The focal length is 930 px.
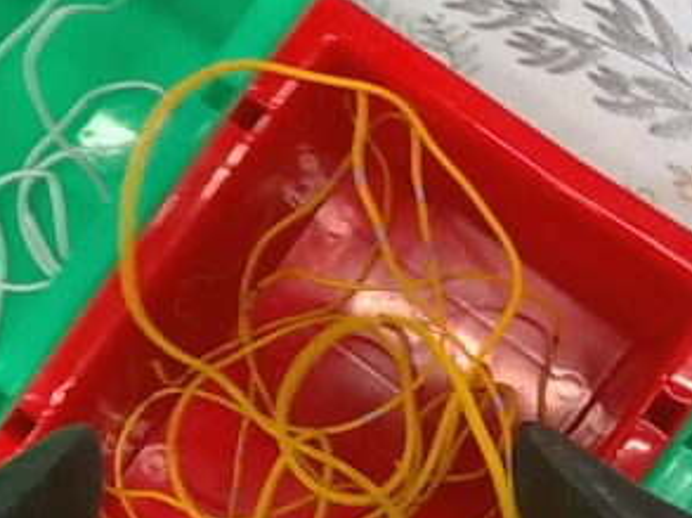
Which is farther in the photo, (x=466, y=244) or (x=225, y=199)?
(x=466, y=244)

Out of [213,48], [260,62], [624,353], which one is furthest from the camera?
[213,48]

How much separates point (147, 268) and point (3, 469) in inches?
3.87

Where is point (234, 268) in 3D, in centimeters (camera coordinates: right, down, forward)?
(-3.0, 0.3, 24.9)

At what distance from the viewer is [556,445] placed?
0.13 metres

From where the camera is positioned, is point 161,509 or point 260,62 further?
point 161,509

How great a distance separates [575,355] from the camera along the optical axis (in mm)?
267

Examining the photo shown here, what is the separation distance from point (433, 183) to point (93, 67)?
0.13 m

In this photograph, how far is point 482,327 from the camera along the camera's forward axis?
274mm

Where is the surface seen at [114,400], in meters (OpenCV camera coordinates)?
(-0.059, 0.036, 0.233)

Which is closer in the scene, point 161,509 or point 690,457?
point 690,457

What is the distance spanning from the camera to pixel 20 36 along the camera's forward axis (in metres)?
0.31

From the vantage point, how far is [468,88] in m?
0.21

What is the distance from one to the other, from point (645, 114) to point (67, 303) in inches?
6.96

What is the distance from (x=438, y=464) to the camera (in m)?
0.26

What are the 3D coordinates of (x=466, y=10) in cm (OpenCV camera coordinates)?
(3.7, -7.6, 29.5)

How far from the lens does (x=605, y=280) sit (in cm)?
22.4

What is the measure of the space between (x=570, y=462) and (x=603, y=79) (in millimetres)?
187

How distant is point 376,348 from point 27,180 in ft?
0.41

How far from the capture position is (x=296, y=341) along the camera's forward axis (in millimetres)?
278

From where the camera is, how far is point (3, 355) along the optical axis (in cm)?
21.4

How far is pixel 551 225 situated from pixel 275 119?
68 millimetres

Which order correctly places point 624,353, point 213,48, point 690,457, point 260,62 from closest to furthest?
point 690,457
point 260,62
point 624,353
point 213,48
